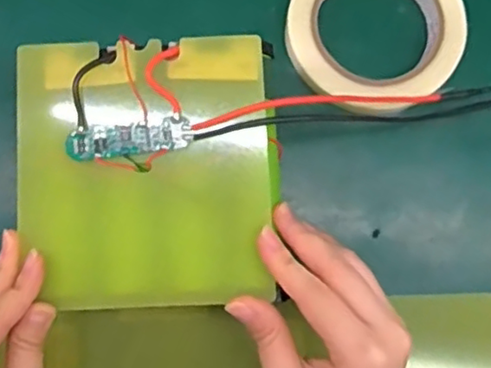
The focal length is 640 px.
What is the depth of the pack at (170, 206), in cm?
34.1
